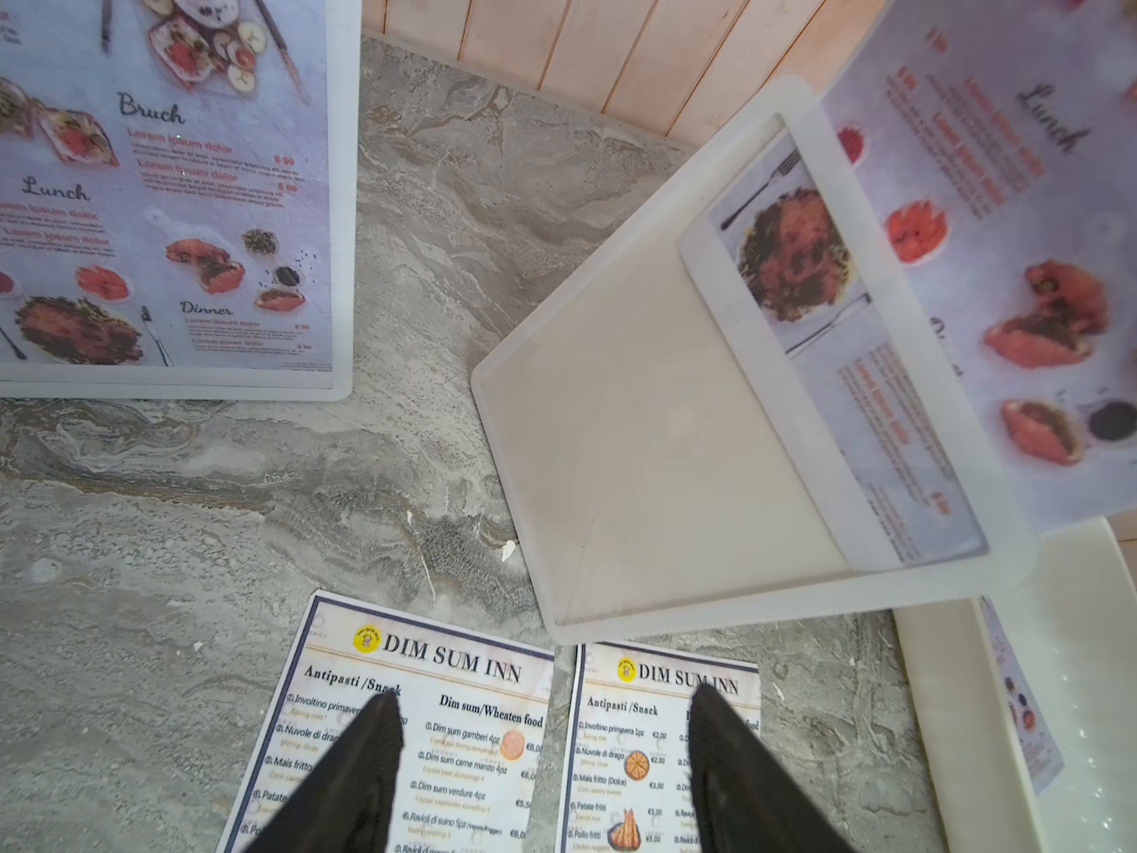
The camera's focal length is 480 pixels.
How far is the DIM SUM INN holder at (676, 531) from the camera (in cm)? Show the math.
Physical size ≈ 21.1 cm
Opposite edges: (515, 523), (927, 317)
Apparent size = √((927 - 515)² + (523 - 317)²) = 461 px
Distance from the camera = focal length · physical size / apparent size = 480 · 21.1 / 461 = 22.0 cm
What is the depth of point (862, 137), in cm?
14.6
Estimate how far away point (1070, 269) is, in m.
0.118
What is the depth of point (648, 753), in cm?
28.3
